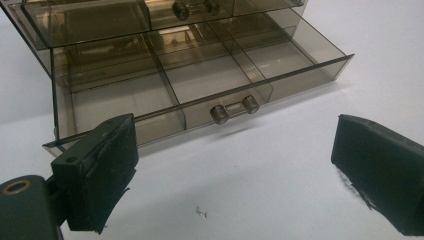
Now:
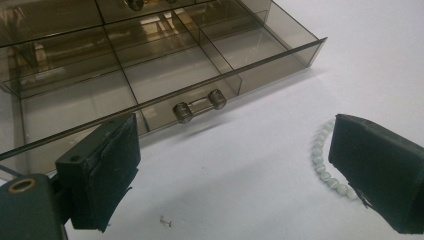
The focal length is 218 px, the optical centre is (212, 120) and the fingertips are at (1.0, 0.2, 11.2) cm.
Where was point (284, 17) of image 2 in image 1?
[312, 33]
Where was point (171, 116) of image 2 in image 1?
[208, 117]
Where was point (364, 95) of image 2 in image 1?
[388, 111]
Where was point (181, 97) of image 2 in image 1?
[218, 100]
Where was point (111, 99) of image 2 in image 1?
[150, 98]
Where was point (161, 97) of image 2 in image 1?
[200, 99]
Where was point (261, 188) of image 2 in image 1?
[289, 189]
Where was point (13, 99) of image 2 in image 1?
[65, 92]
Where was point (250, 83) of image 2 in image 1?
[280, 92]
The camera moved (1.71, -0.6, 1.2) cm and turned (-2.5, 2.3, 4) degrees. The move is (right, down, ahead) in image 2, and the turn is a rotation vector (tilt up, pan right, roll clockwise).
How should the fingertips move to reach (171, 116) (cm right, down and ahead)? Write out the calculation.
Match in image 1: (208, 117)
Lens distortion: small
With the camera's turn undone = (208, 117) rotated by (2.5, -2.3, -4) degrees = (199, 108)
Shift in x = 199 - 171 = 28 px
Pixels from centre = 199 - 212 = -13 px
Depth = (focal length * move right - pixels from centre * move ahead) / shift = (218 * 1.71 - (-13) * 1.2) / 28 = (372.78 - (-15.6)) / 28 = 388.38 / 28 = 13.9 cm
Right of the camera = (x - centre x) * depth / focal length = (171 - 212) * 13.9 / 218 = -2.6 cm
Down from the camera = (y - centre y) * depth / focal length = (116 - 120) * 13.9 / 218 = -0.3 cm
Offset = (right, down, depth) - fingertips = (-2.6, -0.3, 13.9) - (1.0, 0.2, 11.2) = (-3.6, -0.5, 2.7) cm
Between the fingers? no
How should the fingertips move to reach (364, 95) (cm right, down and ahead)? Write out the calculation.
Match in image 1: (388, 111)
Lens distortion: small
With the camera's turn undone = (388, 111) rotated by (2.5, -2.3, -4) degrees = (373, 90)
Shift in x = 373 - 364 = 9 px, too small to triangulate
Depth ≈ 17.6 cm
Right of the camera = (x - centre x) * depth / focal length = (364 - 212) * 17.6 / 218 = 12.3 cm
Down from the camera = (y - centre y) * depth / focal length = (95 - 120) * 17.6 / 218 = -2.0 cm
Offset = (right, down, depth) - fingertips = (12.3, -2.0, 17.6) - (1.0, 0.2, 11.2) = (11.3, -2.2, 6.4) cm
Between the fingers? no
